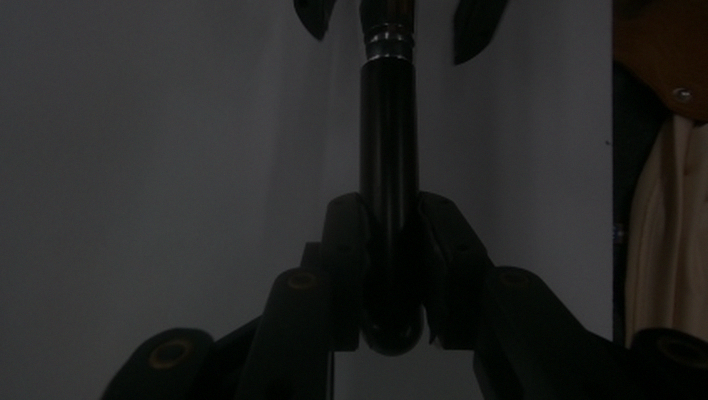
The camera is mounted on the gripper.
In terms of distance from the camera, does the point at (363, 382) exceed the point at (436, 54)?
No
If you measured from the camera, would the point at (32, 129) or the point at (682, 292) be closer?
point at (32, 129)
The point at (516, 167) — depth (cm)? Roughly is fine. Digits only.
16
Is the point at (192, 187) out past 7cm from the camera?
Yes
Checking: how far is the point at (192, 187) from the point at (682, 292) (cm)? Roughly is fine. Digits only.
25
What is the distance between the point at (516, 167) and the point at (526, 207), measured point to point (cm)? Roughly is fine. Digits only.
2
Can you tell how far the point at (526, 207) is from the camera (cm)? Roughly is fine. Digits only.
15
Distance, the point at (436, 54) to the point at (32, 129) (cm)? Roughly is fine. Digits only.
16
